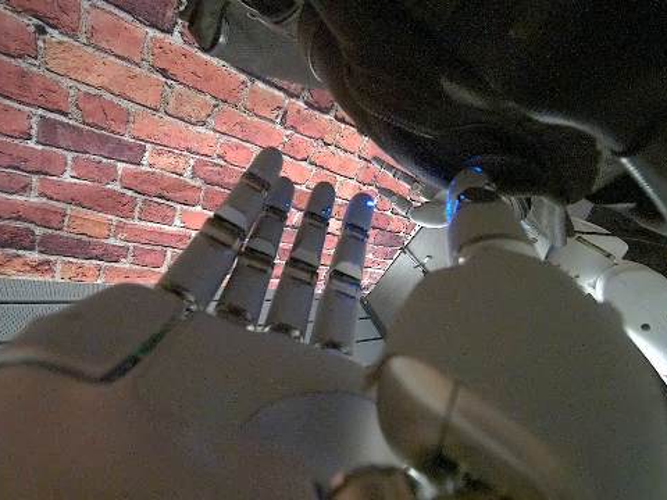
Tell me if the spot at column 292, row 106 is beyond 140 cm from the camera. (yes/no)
No.

